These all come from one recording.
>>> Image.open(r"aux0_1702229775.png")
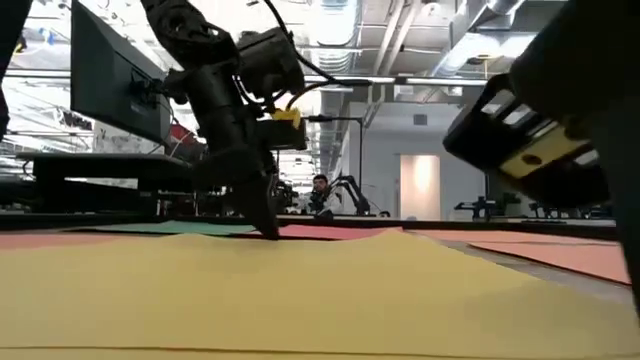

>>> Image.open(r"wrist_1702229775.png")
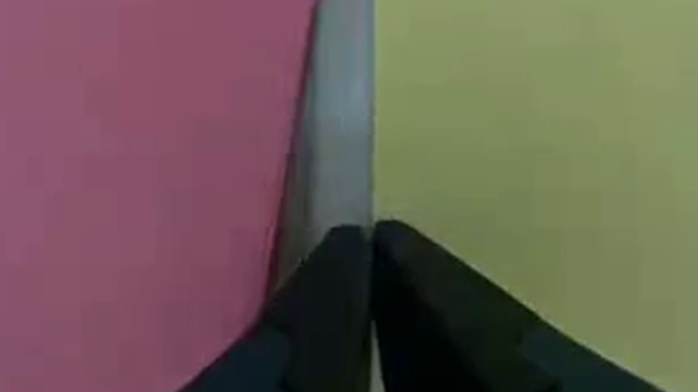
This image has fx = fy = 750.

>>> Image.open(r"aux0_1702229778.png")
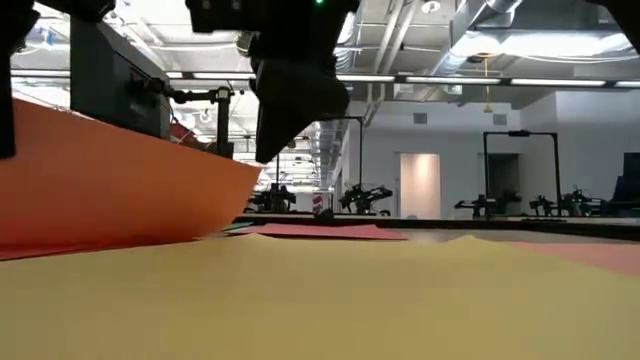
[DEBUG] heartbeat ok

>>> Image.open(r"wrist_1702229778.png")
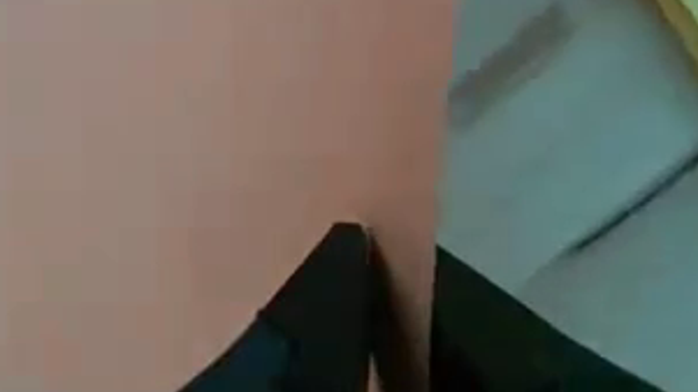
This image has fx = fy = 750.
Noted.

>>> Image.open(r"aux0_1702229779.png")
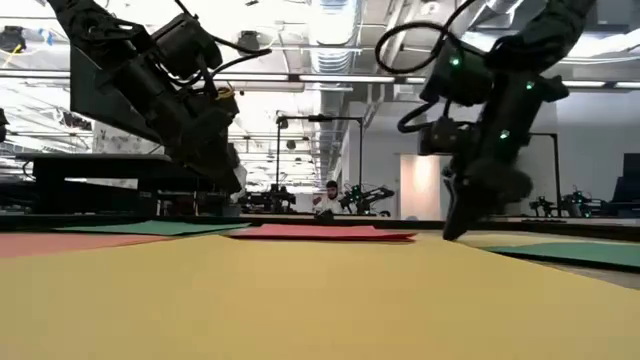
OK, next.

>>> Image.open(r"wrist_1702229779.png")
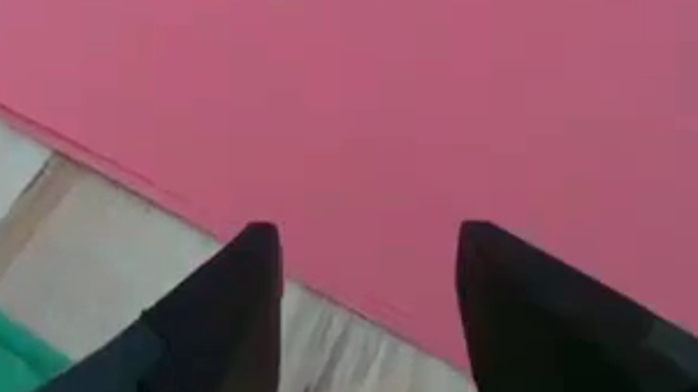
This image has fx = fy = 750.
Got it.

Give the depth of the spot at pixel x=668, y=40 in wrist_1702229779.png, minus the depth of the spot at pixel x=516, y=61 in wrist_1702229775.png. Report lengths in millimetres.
98 mm.
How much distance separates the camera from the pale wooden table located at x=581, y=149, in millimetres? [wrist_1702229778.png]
169 mm.
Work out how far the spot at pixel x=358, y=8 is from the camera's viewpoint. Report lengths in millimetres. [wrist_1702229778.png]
167 mm.
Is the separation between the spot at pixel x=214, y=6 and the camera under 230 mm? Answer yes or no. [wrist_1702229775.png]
Yes.
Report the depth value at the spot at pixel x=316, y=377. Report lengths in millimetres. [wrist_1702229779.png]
163 mm.
